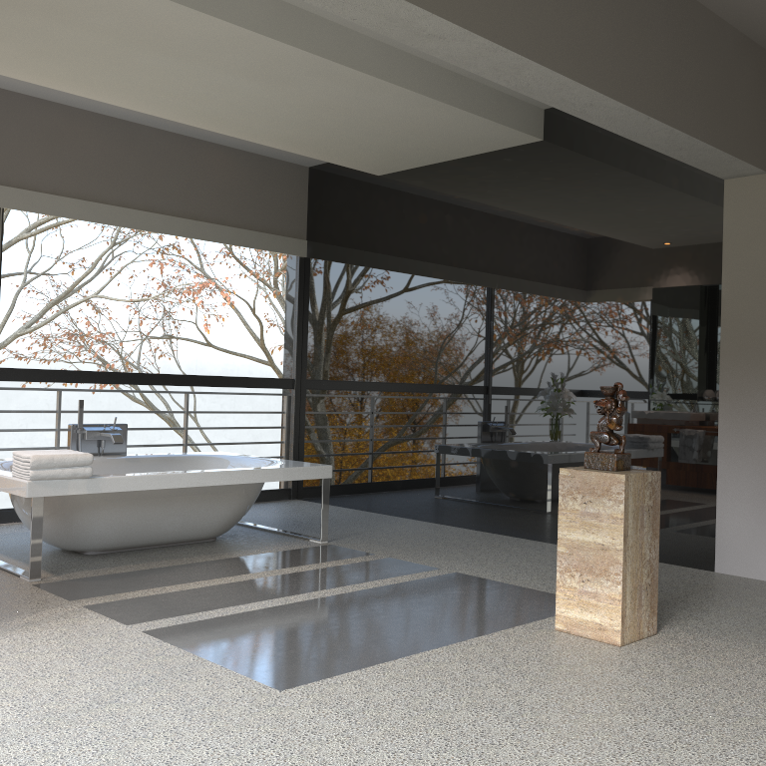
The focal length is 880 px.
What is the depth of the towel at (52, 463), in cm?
460.9
